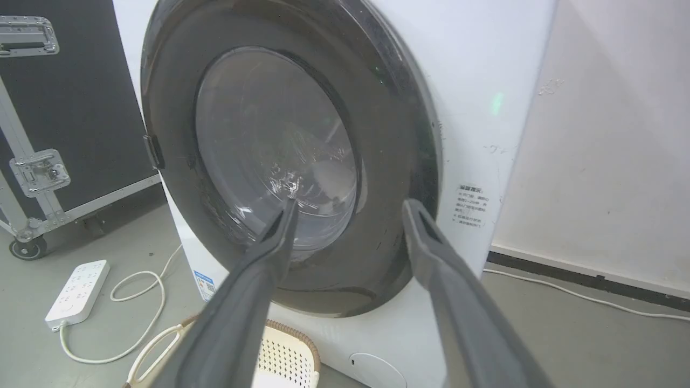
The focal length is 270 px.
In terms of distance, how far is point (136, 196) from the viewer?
4.387ft

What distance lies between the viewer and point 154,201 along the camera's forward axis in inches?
51.22

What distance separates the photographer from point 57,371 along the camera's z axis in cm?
55.9

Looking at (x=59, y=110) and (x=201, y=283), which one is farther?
(x=59, y=110)

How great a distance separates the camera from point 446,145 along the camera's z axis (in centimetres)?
26.5

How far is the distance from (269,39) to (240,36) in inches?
1.80

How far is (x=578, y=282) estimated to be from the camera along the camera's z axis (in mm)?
754

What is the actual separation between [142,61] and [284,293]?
1.395 ft

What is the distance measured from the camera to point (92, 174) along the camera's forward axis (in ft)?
2.998

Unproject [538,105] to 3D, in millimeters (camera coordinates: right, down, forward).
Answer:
(489, -213, 637)

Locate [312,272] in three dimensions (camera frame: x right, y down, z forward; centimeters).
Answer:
(-4.6, 12.4, 40.3)

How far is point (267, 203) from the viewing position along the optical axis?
0.488 meters

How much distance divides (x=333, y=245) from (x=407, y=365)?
256mm

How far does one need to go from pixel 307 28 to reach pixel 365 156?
0.139 m

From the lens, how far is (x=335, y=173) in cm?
38.3

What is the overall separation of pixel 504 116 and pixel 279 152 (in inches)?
12.33

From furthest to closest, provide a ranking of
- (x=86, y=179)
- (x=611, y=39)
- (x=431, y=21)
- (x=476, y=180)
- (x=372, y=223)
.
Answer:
(x=86, y=179)
(x=611, y=39)
(x=372, y=223)
(x=476, y=180)
(x=431, y=21)

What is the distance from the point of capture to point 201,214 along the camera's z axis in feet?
1.585

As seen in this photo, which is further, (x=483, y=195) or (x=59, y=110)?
(x=59, y=110)

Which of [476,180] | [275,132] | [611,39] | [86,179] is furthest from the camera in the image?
[86,179]

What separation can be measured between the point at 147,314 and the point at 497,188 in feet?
2.922

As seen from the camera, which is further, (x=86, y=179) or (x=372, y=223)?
(x=86, y=179)

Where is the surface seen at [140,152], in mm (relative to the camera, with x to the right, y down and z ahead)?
(-817, -158, 1049)
